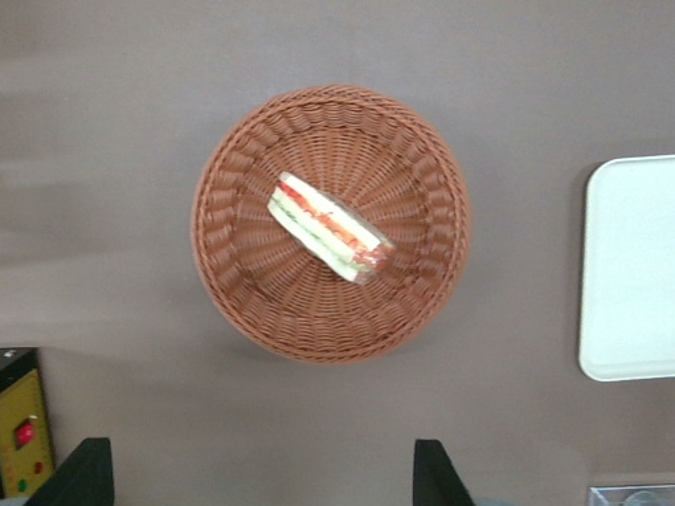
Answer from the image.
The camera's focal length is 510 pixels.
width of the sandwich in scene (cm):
5.4
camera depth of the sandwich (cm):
49.6
